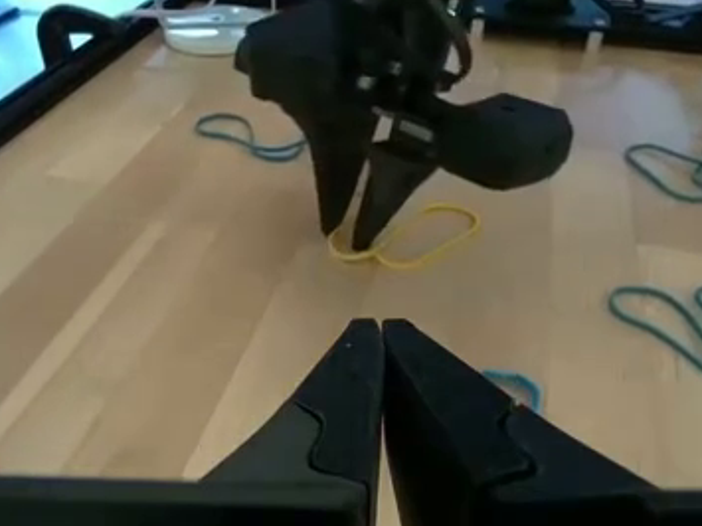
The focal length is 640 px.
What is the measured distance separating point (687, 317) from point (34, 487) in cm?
36.0

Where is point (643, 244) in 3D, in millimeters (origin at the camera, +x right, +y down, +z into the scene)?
(169, -11, 386)

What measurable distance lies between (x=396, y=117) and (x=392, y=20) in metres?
0.045

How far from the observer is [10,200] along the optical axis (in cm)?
39.4

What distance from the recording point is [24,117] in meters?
0.463

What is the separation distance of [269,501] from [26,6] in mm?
3665

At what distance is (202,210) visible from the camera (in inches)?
15.53

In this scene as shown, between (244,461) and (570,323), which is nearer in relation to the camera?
(244,461)

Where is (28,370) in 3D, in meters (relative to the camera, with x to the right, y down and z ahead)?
(-0.152, 0.051, 0.292)

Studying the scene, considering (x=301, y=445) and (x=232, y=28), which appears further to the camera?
(x=232, y=28)

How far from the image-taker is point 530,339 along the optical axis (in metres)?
0.325

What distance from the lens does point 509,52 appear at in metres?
0.597

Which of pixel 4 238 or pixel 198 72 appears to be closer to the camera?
pixel 4 238

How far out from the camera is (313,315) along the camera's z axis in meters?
0.329

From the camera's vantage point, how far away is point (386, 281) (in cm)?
35.2

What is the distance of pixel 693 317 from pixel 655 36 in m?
0.365

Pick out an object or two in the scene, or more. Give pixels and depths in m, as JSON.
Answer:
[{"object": "tabletop", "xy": [325, 291], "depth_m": 0.344}]

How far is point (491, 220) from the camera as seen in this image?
0.397 metres
